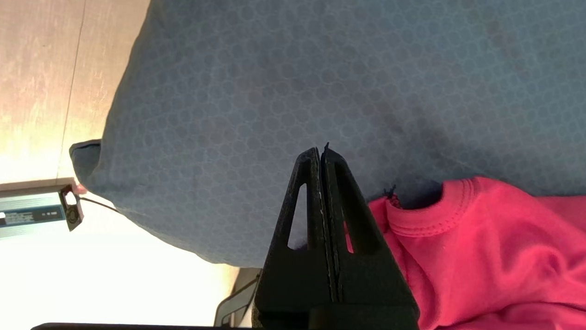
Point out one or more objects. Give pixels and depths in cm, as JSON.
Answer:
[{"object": "ribbed collar", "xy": [422, 220], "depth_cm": 14.1}]

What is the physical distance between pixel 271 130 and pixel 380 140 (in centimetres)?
5.3

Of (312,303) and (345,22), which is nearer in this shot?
(312,303)

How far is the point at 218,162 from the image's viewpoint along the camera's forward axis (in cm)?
15.9

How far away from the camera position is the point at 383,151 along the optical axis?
0.148 m

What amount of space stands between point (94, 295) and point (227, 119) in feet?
2.621

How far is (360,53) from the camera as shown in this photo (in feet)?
0.431

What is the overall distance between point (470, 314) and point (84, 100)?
707 millimetres

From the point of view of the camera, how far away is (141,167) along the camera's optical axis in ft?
0.556

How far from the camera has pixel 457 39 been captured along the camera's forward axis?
0.140 m

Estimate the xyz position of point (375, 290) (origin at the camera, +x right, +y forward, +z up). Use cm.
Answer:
(1.9, 6.9, -2.9)

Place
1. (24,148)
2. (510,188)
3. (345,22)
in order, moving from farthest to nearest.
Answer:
(24,148) → (510,188) → (345,22)

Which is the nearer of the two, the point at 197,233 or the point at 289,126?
the point at 289,126

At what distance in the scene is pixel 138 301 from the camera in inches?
29.19

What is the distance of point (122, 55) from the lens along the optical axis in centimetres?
58.5

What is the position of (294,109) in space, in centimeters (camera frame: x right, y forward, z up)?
(0.0, 14.2, 2.6)

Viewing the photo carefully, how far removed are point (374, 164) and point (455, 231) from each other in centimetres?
4.9

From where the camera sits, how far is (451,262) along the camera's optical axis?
0.141 meters
